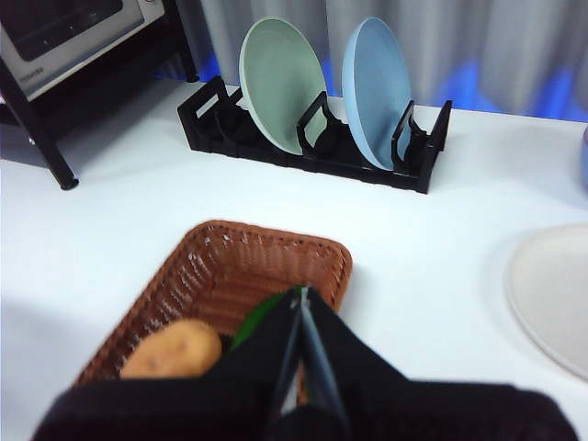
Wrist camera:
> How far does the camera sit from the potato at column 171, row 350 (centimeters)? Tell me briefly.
About 35.8 centimetres from the camera.
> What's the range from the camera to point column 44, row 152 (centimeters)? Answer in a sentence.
Its depth is about 62.4 centimetres.
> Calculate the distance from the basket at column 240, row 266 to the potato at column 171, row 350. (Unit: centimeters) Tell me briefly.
15.2 centimetres or so.
